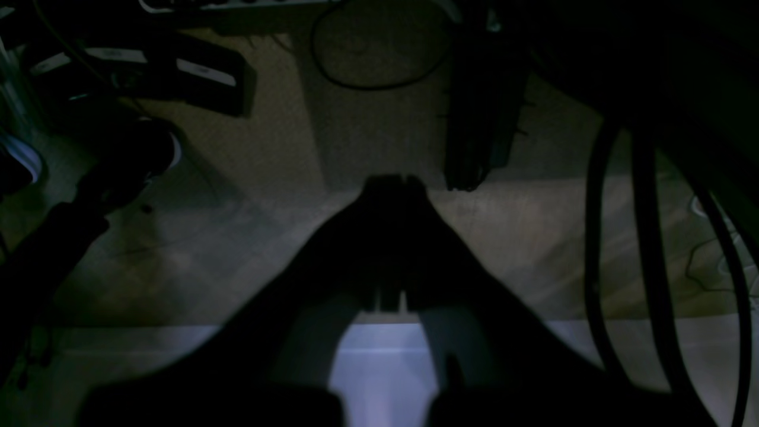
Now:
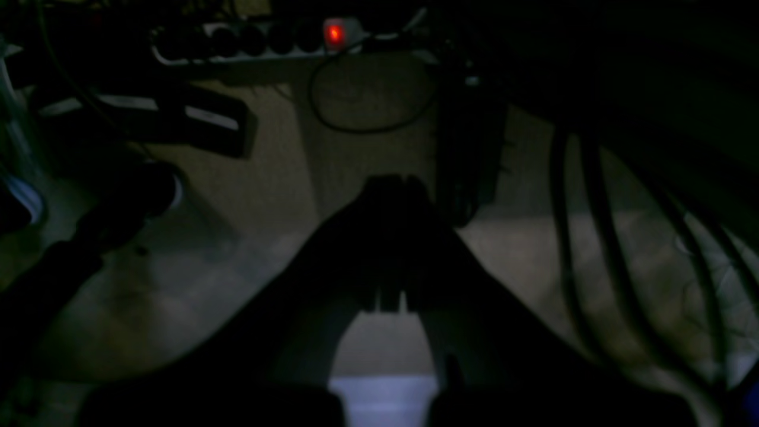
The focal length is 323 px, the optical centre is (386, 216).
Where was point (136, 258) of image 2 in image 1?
[142, 215]
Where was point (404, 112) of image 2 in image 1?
[415, 67]
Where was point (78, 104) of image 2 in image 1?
[67, 59]
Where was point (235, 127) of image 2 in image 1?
[232, 83]
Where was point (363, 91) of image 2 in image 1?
[370, 42]
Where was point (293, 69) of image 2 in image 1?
[292, 16]
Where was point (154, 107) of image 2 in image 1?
[143, 59]
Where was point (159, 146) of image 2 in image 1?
[153, 102]
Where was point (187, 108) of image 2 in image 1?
[179, 61]
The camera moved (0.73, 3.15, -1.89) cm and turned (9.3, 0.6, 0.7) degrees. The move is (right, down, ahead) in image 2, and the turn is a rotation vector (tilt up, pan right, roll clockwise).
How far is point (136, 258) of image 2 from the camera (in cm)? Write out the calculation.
In image 1: (142, 215)
Lens distortion: small
Without the rotation = (142, 215) rotated by (-9.3, -0.6, -0.7) degrees = (134, 271)
Disparity in y = 271 − 258 = 13 px
Pixels from centre = 271 − 216 = 55 px
Depth = (focal length × move down − pixels from centre × move ahead) / disparity = (323 × 3.15 − 55 × (-1.89)) / 13 = (1017.45 − (-103.95)) / 13 = 1121.4 / 13 = 86.3 cm
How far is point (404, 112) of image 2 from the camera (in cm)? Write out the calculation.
In image 1: (415, 67)
Lens distortion: small
Without the rotation = (415, 67) rotated by (-9.3, -0.6, -0.7) degrees = (409, 126)
Disparity in y = 126 − 112 = 14 px
Pixels from centre = 126 − 216 = -90 px
Depth = (focal length × move down − pixels from centre × move ahead) / disparity = (323 × 3.15 − (-90) × (-1.89)) / 14 = (1017.45 − 170.1) / 14 = 847.35 / 14 = 60.5 cm
